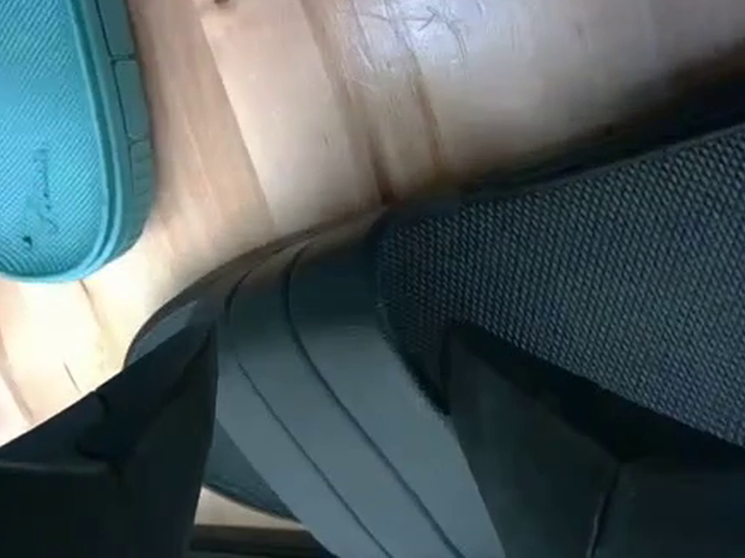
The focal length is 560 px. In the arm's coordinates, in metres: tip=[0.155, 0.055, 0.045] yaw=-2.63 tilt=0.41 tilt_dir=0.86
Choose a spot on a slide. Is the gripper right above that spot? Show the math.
Slide: at (327, 353)
Spot straight below the gripper: (350, 329)
Error right in the image ≈ -0.005 m
Error up in the image ≈ -0.009 m
Image right, in the arm's axes = (cos(yaw), sin(yaw)) = (cos(-2.63), sin(-2.63)) = (-0.872, -0.490)
Image up, in the arm's axes = (-sin(yaw), cos(yaw)) = (0.490, -0.872)
Move = error right * image right + error up * image up = -0.005 * (-0.872, -0.490) + (-0.009) * (0.490, -0.872) = (0.000, 0.010) m
Target = tip + move = (0.155, 0.055) + (0.000, 0.010) = (0.155, 0.065) m
Distance to move = sqrt(0.000^2 + 0.010^2) = 0.010 m
Lined up (within 0.02 m)? 0.010 < 0.02, so yes
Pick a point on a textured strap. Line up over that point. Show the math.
Textured strap: at (636, 267)
Spot straight below the gripper: (350, 329)
Error right in the image ≈ 0.050 m
Error up in the image ≈ 0.015 m
Image right, in the arm's axes = (cos(yaw), sin(yaw)) = (cos(-2.63), sin(-2.63)) = (-0.872, -0.490)
Image up, in the arm's axes = (-sin(yaw), cos(yaw)) = (0.490, -0.872)
Move = error right * image right + error up * image up = 0.050 * (-0.872, -0.490) + 0.015 * (0.490, -0.872) = (-0.036, -0.038) m
Target = tip + move = (0.155, 0.055) + (-0.036, -0.038) = (0.119, 0.017) m
Distance to move = sqrt((-0.036)^2 + (-0.038)^2) = 0.052 m
Already lined up (within 0.02 m)? 0.052 >= 0.02, so no
